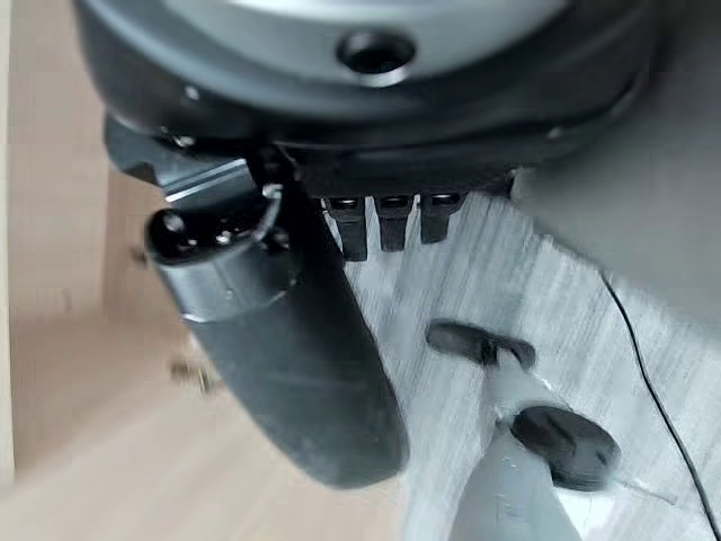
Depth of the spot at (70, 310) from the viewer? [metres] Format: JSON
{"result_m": 0.551}
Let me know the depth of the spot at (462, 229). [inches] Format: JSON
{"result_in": 23.8}
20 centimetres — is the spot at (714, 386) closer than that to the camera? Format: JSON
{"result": false}
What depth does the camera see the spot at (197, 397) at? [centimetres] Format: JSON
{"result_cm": 54.7}
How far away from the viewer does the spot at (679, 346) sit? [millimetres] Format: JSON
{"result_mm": 548}
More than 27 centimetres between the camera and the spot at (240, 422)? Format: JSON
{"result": true}
